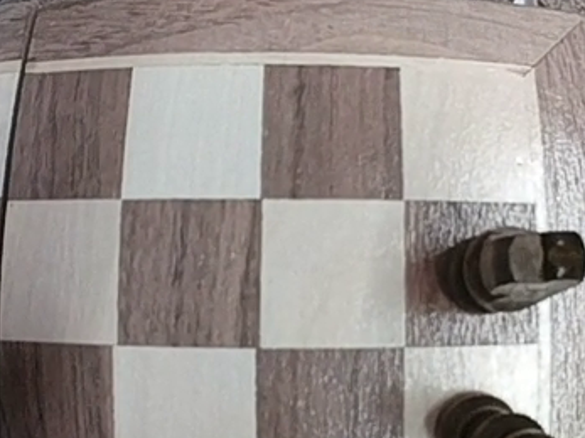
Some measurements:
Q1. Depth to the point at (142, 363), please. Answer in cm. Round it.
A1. Approximately 11 centimeters.

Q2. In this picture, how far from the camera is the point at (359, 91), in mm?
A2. It's roughly 124 millimeters from the lens.

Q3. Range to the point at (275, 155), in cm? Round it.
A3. Roughly 12 centimeters.

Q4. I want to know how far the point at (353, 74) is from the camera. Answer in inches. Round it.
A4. About 5 inches from the camera.

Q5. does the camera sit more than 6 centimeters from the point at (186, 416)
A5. yes

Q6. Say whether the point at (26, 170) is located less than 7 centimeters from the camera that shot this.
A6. no

